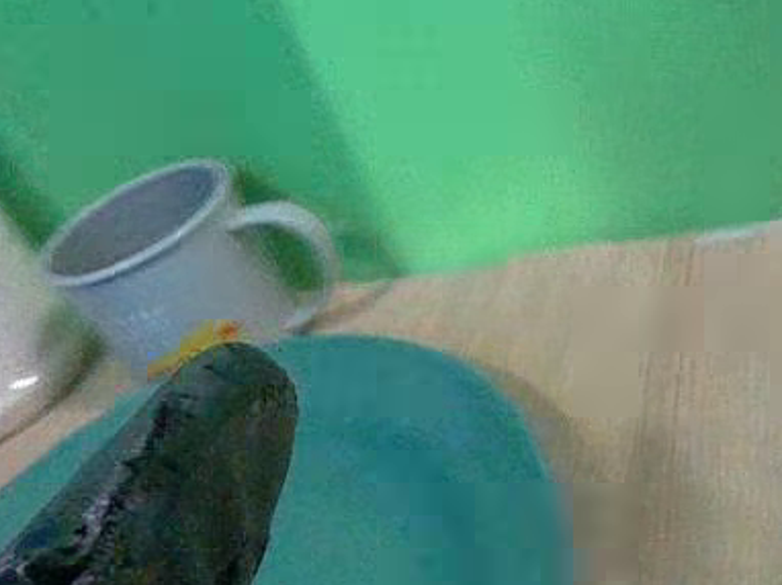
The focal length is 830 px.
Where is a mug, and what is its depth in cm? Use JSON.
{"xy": [160, 258], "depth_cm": 31.8}
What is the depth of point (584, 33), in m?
0.303
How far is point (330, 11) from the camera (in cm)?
32.1
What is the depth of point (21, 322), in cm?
39.0
